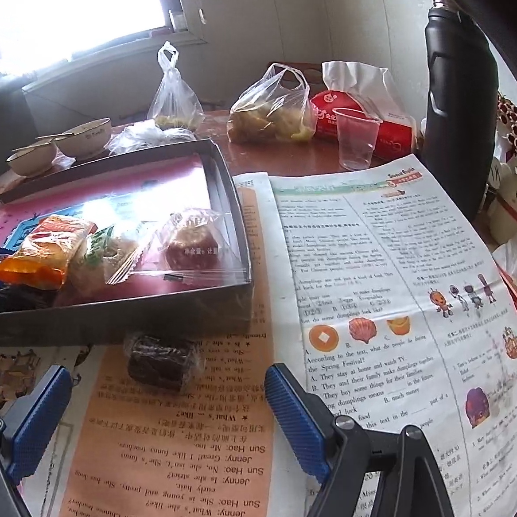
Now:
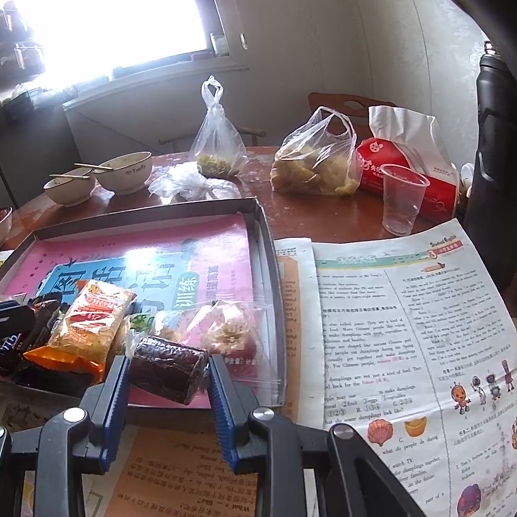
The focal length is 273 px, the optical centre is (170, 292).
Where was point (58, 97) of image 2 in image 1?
[17, 81]
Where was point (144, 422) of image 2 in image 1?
[110, 335]
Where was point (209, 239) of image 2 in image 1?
[167, 178]
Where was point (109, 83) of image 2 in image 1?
[68, 64]
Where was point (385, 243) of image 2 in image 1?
[342, 176]
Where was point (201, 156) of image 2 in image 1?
[158, 118]
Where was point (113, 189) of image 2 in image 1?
[74, 155]
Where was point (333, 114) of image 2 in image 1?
[286, 69]
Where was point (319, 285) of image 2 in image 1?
[278, 208]
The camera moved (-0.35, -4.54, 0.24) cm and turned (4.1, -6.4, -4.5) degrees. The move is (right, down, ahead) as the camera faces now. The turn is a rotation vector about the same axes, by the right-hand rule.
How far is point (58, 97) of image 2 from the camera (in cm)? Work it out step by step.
Match in image 1: (17, 81)
Lens distortion: too large to triangulate
Estimated depth ≈ 85.6 cm
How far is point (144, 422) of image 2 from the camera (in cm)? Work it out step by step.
Match in image 1: (110, 335)
Lens distortion: too large to triangulate
Estimated depth ≈ 15.2 cm
